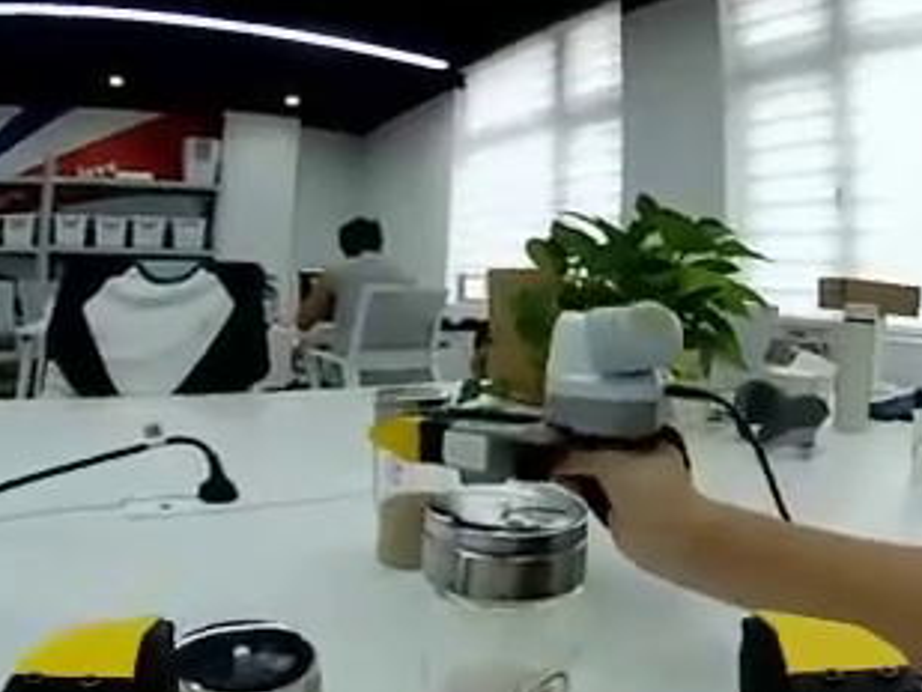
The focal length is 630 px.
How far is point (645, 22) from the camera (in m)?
2.855
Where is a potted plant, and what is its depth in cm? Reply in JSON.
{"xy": [666, 258], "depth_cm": 92.8}
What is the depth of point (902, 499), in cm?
56.4
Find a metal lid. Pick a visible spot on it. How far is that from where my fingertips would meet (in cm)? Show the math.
Where the fingertips would meet: at (452, 591), depth ≈ 12.4 cm
Metal lid: at (508, 541), depth ≈ 17.9 cm
Forward = object depth − fingertip depth = 17.9 − 12.4 = 5.5 cm
Right of the fingertips ≈ 1.6 cm
Down from the fingertips ≈ 0.6 cm
Straight-line distance = √(forward² + right² + down²) = √(5.5² + 1.6² + 0.6²) = 5.8 cm
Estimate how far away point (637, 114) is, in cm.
295.8
